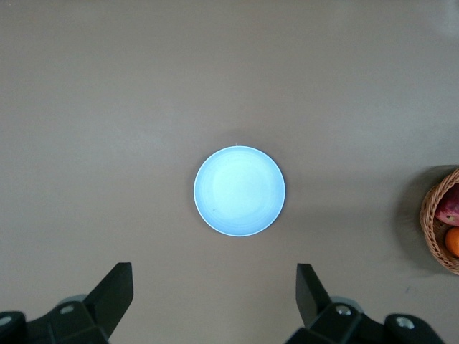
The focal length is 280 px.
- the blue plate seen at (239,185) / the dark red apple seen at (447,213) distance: 43.1 centimetres
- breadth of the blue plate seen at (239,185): 19.9 centimetres
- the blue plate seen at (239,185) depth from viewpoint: 62.3 centimetres
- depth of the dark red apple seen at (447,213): 56.4 centimetres
